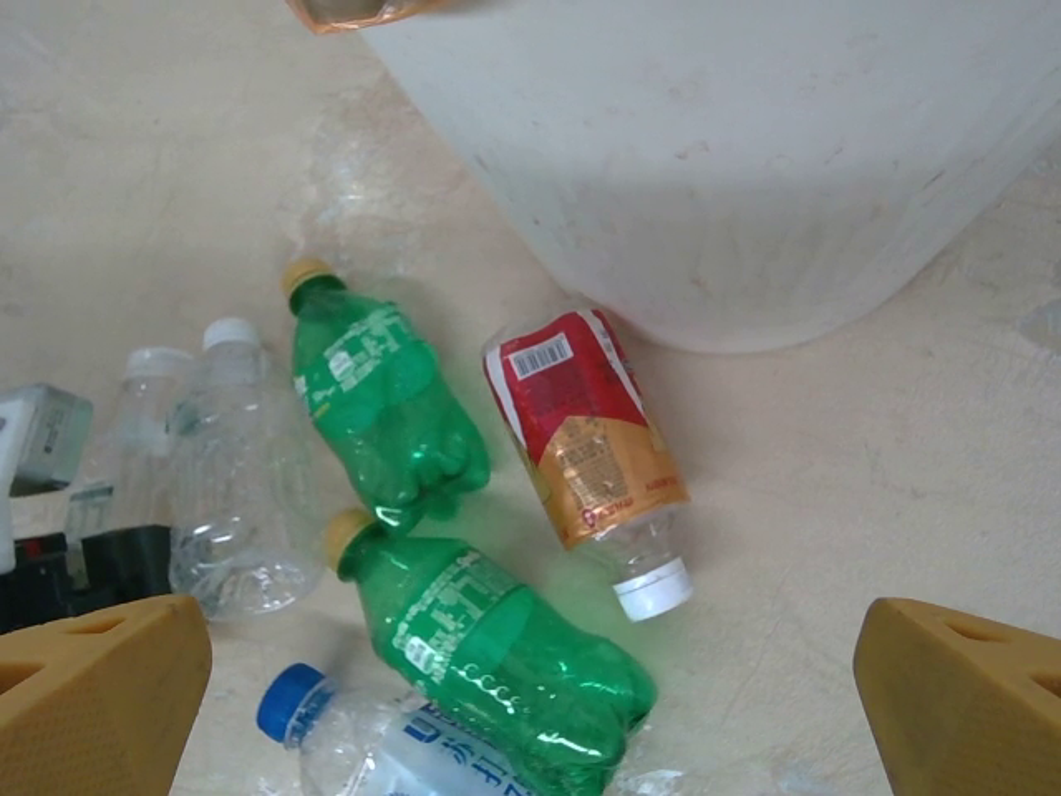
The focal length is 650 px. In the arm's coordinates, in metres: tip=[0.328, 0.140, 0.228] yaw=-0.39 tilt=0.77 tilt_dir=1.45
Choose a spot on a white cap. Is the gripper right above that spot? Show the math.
White cap: pixel (650, 596)
Spot straight below the gripper: (643, 593)
Gap right in the picture ≈ 0.002 m
Gap up in the picture ≈ 0.000 m
Picture right, in the arm's axes = (cos(yaw), sin(yaw)) = (cos(-0.39), sin(-0.39)) = (0.925, -0.380)
Picture up, in the arm's axes = (-sin(yaw), cos(yaw)) = (0.380, 0.925)
Move = gap right · picture right + gap up · picture up = 0.002 · (0.925, -0.380) + 0.000 · (0.380, 0.925) = (0.002, -0.001) m
Goal = tip + move = (0.328, 0.140) + (0.002, -0.001) = (0.330, 0.139) m
Distance to move = √(0.002² + (-0.001)²) = 0.002 m
Lined up (within 0.02 m)? 0.002 < 0.02, so yes
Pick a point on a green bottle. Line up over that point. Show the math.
Green bottle: pixel (542, 689)
Spot straight below the gripper: (643, 593)
Gap right in the picture ≈ -0.038 m
Gap up in the picture ≈ -0.034 m
Picture right, in the arm's axes = (cos(yaw), sin(yaw)) = (cos(-0.39), sin(-0.39)) = (0.925, -0.380)
Picture up, in the arm's axes = (-sin(yaw), cos(yaw)) = (0.380, 0.925)
Move = gap right · picture right + gap up · picture up = -0.038 · (0.925, -0.380) + (-0.034) · (0.380, 0.925) = (-0.048, -0.017) m
Goal = tip + move = (0.328, 0.140) + (-0.048, -0.017) = (0.280, 0.123) m
Distance to move = √((-0.048)² + (-0.017)²) = 0.051 m
Lined up before the move (within 0.02 m)? 0.051 ≥ 0.02, so no
